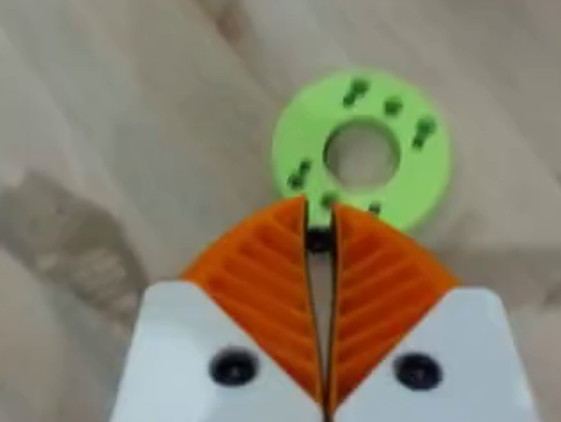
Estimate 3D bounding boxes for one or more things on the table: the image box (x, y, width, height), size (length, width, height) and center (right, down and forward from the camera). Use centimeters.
green plastic ring: [273, 71, 178, 160]; [8.5, 7.7, 2.0]; [4.1, -3.0, 32.7] cm

